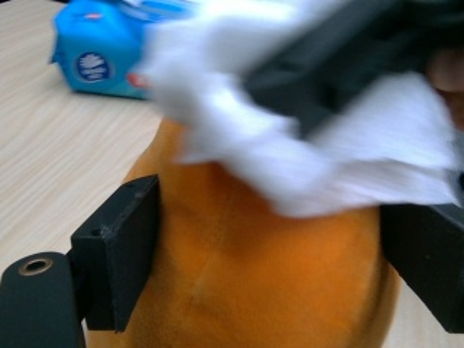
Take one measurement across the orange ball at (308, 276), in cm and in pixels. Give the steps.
True size ≈ 6.8 cm
Opposite edges: (158, 241), (397, 297)
Apparent size = √((397 − 158)² + (297 − 241)²) = 245 px
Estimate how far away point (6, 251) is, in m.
0.188
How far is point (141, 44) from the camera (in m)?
0.278
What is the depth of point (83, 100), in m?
0.306
